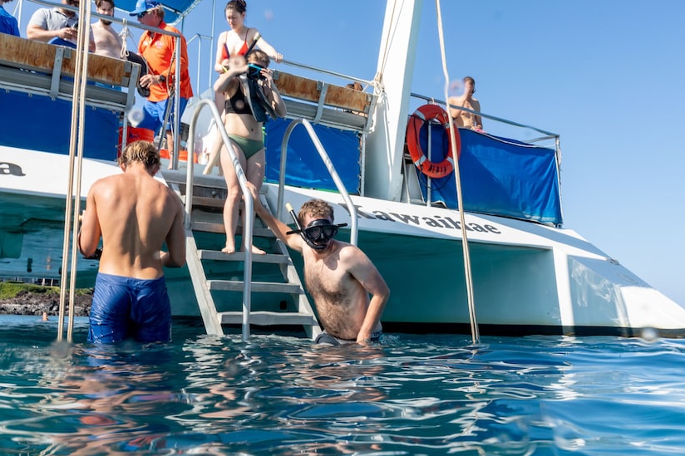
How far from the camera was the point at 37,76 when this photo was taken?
20.5 feet

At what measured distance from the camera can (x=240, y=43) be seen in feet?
22.7

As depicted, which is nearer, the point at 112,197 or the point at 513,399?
the point at 513,399

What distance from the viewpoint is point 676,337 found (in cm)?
716

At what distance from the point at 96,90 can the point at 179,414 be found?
4.97 metres

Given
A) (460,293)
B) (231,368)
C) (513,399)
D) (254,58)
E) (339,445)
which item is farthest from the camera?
(460,293)

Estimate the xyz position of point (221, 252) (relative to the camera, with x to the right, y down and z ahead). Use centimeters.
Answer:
(-98, 20, 508)

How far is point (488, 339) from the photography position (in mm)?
7505

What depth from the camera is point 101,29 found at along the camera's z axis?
7103mm

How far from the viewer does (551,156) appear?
10175mm

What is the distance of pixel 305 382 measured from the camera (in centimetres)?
313

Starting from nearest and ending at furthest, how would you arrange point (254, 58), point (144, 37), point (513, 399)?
point (513, 399), point (254, 58), point (144, 37)

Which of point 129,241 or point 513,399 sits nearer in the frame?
point 513,399

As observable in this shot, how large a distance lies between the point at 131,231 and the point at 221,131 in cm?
148

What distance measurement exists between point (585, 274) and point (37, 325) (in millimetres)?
9997

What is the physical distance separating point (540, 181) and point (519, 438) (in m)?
8.44

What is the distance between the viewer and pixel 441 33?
17.9 ft

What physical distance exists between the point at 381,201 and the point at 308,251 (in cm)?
297

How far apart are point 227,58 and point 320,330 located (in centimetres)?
336

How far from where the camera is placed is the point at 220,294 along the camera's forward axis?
12.0 meters

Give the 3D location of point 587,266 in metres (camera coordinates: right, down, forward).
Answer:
(3.14, 0.49, 8.04)

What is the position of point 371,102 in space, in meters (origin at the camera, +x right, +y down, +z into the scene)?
(0.39, -1.70, 8.50)

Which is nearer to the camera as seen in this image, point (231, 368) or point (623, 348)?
point (231, 368)
